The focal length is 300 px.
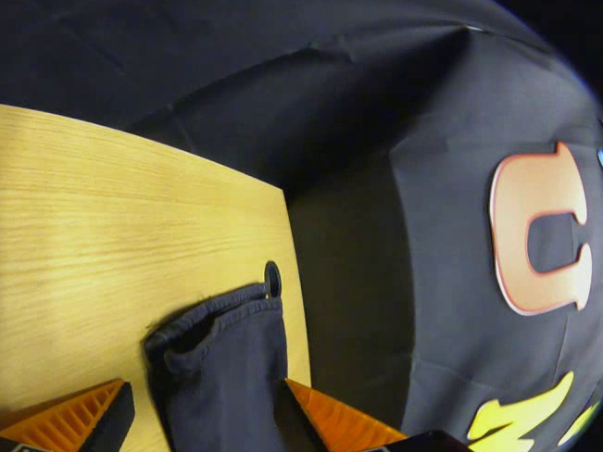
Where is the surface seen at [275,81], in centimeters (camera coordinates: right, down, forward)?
(-2.3, -27.6, 44.5)

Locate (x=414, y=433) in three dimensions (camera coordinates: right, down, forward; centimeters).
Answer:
(23.7, 38.0, 37.3)

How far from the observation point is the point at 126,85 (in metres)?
0.374

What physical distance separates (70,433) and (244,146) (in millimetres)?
505

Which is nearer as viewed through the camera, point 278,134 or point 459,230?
point 459,230

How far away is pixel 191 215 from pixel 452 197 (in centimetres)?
36.1

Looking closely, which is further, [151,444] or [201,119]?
[201,119]

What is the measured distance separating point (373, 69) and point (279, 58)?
0.153 meters

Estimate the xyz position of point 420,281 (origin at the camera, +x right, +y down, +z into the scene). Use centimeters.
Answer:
(17.7, 8.1, 40.4)

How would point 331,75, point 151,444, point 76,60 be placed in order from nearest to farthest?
point 151,444 < point 76,60 < point 331,75

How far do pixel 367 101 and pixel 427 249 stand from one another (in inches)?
10.59

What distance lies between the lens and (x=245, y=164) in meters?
0.503

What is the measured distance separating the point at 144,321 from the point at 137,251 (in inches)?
1.97

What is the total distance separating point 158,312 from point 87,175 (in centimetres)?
10.7

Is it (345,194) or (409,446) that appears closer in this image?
(409,446)

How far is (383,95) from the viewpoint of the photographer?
1.399 feet

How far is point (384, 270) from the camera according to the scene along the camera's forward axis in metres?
0.424

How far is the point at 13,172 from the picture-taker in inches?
3.41

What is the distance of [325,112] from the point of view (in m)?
0.461

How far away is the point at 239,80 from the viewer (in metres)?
0.433

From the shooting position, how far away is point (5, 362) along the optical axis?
0.198 feet

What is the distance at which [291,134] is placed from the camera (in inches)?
18.88

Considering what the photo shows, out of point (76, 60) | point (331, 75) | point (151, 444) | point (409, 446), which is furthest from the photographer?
point (331, 75)
